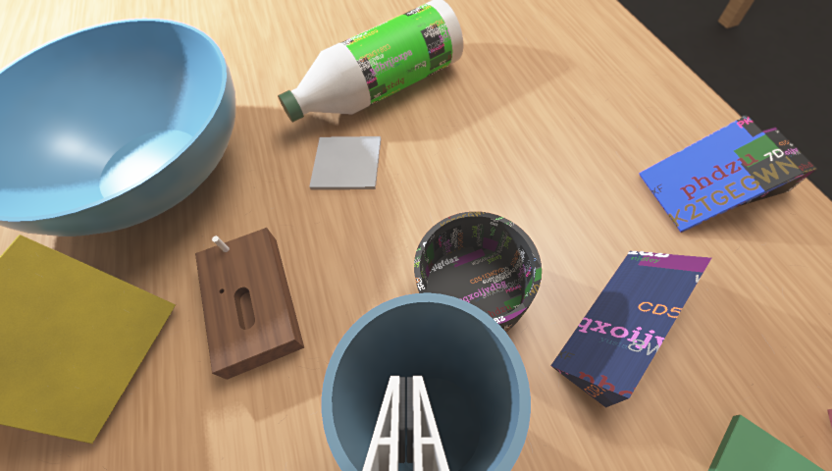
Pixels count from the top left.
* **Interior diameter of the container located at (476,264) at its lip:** 0.085 metres
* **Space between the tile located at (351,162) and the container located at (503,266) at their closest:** 0.099 metres
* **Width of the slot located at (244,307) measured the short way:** 0.013 metres
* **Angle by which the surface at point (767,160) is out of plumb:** 60°
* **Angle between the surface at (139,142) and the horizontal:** 1°
